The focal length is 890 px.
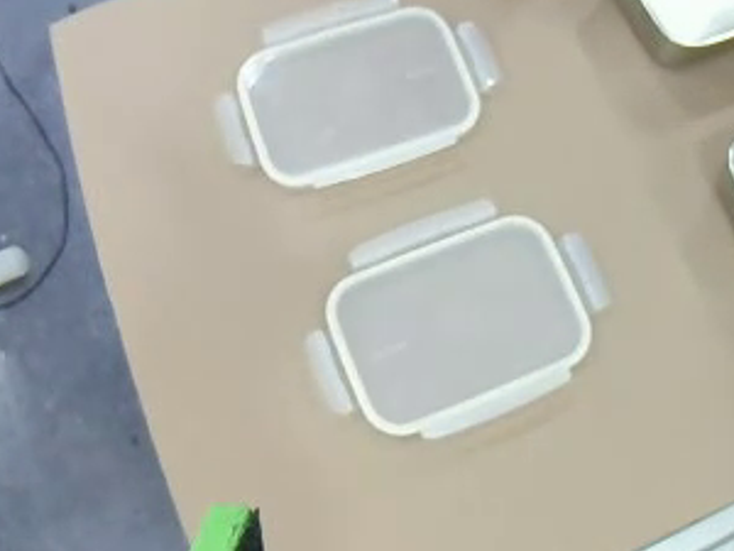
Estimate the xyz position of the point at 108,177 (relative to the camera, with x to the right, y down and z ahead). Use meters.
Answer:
(-0.217, -0.080, 0.719)

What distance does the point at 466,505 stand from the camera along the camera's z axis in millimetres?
639

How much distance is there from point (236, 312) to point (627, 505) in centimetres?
33.4

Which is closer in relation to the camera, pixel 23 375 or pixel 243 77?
pixel 243 77

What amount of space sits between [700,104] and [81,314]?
1.23 m

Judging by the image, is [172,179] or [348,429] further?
[172,179]

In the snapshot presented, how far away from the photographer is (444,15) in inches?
29.69

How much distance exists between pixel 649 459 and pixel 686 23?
1.295 ft

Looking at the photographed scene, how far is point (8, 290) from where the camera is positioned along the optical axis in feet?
5.35

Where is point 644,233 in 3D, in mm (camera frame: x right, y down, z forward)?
(224, -34, 696)

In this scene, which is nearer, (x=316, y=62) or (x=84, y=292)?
(x=316, y=62)

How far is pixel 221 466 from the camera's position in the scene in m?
0.65

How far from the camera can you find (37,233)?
165.7cm

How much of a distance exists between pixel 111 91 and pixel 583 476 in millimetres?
503

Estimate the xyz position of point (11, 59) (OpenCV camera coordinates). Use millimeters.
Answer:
(-769, -448, 1759)

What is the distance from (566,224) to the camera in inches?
27.53

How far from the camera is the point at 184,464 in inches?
25.77

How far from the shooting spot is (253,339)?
0.68 m

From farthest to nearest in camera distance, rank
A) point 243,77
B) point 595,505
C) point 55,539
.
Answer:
1. point 55,539
2. point 243,77
3. point 595,505

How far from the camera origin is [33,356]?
159.6 cm

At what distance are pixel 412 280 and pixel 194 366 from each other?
0.18 metres

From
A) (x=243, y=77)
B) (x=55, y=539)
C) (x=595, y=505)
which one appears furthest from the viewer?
(x=55, y=539)

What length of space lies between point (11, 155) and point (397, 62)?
48.20 inches
